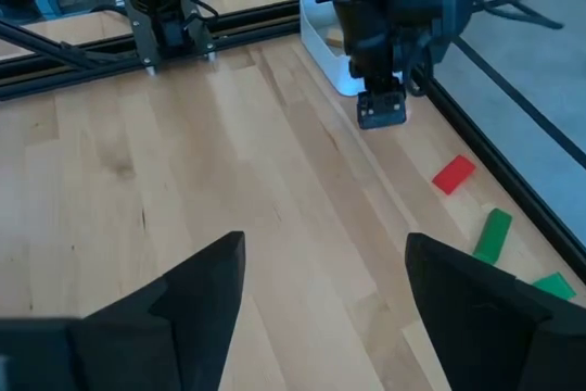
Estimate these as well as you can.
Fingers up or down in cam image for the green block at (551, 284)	down
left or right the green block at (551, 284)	right
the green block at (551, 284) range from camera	420 millimeters
